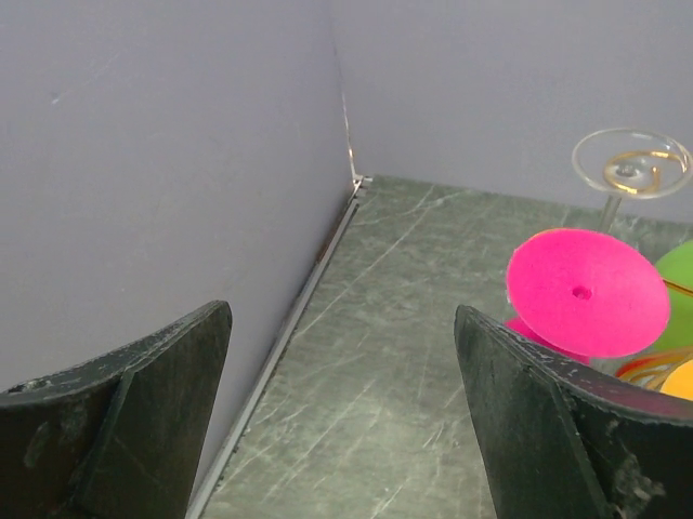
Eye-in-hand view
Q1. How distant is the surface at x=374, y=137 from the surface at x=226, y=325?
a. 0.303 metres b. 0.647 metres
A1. b

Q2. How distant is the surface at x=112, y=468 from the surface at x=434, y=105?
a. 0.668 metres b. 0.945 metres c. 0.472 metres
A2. a

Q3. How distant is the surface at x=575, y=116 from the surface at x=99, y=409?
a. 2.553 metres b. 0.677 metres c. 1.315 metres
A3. b

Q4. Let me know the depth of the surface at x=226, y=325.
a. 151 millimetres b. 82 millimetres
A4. a

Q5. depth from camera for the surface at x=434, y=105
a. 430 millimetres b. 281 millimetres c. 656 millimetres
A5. c

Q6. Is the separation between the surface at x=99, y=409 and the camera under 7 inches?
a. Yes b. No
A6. a

